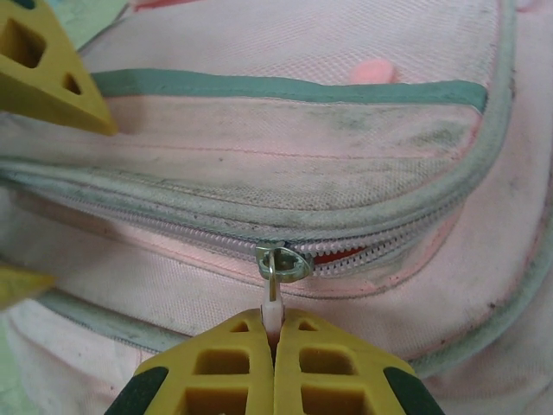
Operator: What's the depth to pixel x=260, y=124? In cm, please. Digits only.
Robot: 12.6
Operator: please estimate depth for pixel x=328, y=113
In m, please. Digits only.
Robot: 0.125
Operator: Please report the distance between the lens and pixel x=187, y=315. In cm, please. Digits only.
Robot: 11.2
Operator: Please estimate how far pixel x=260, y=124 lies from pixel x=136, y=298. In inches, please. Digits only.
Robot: 3.0
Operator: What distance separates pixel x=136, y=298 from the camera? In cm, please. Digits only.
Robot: 11.7
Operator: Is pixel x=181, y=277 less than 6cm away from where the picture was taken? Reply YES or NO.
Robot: NO.
